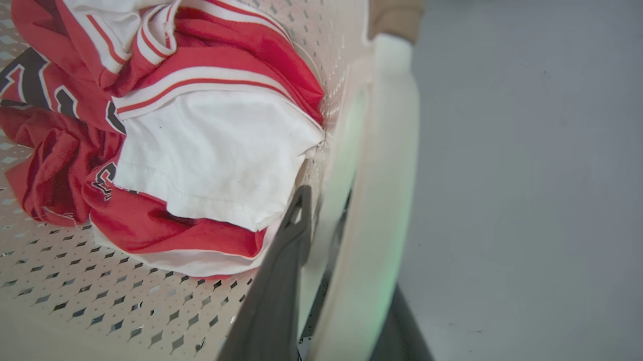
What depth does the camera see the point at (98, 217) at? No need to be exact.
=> 18 cm
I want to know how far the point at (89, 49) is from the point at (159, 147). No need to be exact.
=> 8 cm
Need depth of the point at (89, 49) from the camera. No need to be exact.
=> 15 cm
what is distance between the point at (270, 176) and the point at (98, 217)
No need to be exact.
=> 13 cm
